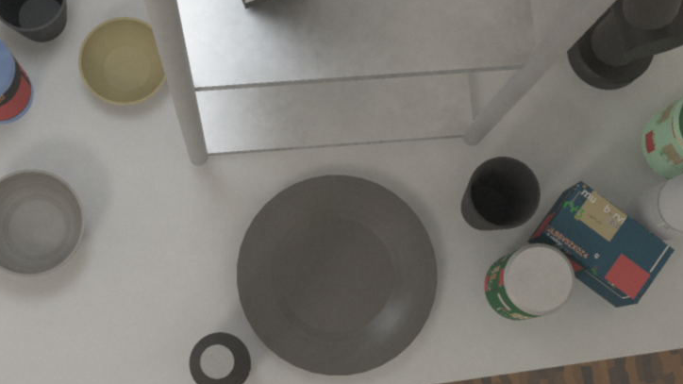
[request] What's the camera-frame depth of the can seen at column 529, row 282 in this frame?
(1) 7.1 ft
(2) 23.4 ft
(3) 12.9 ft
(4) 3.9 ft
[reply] 4
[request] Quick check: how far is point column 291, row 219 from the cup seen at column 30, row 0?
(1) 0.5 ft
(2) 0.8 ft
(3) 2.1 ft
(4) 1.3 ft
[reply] 4
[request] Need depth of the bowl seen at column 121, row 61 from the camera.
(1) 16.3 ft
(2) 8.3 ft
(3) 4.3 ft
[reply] 3
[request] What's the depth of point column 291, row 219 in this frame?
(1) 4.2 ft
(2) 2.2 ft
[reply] 1
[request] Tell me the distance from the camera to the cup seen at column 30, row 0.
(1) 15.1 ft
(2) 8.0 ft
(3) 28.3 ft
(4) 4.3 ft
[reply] 4
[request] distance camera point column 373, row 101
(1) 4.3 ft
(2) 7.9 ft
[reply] 1
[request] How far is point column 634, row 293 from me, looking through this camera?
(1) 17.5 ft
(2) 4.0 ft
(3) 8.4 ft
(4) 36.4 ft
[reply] 2
